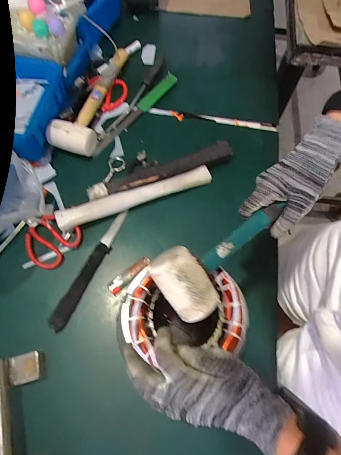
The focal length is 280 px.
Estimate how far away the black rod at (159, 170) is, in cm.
55.7
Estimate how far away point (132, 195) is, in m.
0.52
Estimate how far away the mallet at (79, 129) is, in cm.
62.8
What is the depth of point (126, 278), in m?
0.49
